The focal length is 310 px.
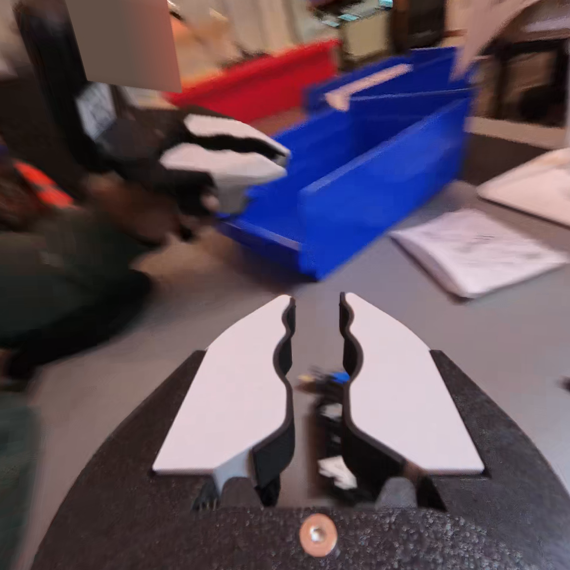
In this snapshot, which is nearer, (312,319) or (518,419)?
(518,419)

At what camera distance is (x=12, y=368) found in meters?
0.367

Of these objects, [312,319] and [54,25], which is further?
[312,319]

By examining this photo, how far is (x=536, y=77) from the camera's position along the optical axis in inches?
106.68

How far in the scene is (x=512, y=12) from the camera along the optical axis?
0.872ft

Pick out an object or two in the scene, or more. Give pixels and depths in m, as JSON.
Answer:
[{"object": "dark brick assembly", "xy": [329, 400], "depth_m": 0.211}, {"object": "red bin", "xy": [260, 68], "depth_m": 0.763}, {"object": "grey table", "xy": [548, 348], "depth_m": 0.195}, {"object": "paper booklet", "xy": [476, 248], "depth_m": 0.290}]

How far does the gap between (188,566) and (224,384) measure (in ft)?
0.137

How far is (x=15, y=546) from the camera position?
0.201 metres

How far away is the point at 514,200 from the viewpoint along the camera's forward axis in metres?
0.338

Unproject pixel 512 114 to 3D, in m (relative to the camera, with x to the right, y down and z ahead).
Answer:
(1.762, -1.288, 2.365)

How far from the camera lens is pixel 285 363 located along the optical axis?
0.333 feet

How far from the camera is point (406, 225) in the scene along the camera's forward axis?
37.2cm

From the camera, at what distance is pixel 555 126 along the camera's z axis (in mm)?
1974

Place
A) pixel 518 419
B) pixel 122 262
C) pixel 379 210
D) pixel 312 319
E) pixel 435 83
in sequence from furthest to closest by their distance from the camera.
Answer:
pixel 435 83, pixel 122 262, pixel 379 210, pixel 312 319, pixel 518 419

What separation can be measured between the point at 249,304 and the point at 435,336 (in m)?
0.192

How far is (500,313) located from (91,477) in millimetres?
272

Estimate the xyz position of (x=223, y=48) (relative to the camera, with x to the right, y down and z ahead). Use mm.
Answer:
(-219, -876, 1317)

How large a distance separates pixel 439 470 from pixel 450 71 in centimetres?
74.0
